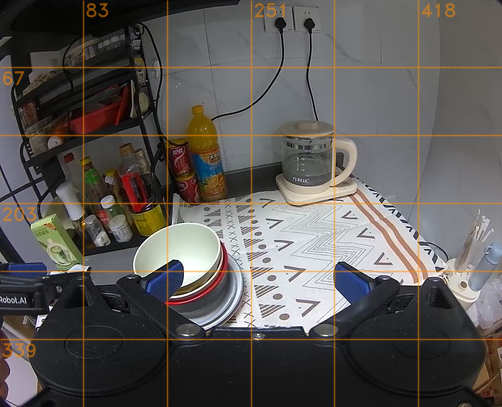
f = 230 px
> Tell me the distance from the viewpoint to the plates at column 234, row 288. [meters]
The plates at column 234, row 288 have a depth from the camera of 0.377 meters.
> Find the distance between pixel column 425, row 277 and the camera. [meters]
The estimated depth of pixel column 425, row 277 from the camera is 0.388 meters.
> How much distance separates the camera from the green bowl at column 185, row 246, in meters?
The range from the camera to the green bowl at column 185, row 246 is 0.411 meters.
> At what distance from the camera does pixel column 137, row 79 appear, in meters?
The range from the camera to pixel column 137, row 79 is 0.398 meters.
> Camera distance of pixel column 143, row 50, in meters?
The distance from the camera to pixel column 143, row 50 is 0.446 meters.
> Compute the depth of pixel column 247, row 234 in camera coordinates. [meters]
The range from the camera to pixel column 247, row 234 is 0.549 meters.
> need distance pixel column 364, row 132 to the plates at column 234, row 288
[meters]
A string stretched from pixel column 364, row 132 to the plates at column 234, row 288 would measure 0.702 meters.
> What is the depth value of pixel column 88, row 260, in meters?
The distance from the camera to pixel column 88, row 260 is 0.512 meters.
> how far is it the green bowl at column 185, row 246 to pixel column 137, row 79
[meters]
A string stretched from the green bowl at column 185, row 246 to pixel column 137, row 79 would measure 0.370 meters.
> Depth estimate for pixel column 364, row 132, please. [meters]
The camera sees pixel column 364, row 132 at a depth of 0.757 meters.
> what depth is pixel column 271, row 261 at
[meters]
The scene depth at pixel column 271, row 261 is 0.472 meters.
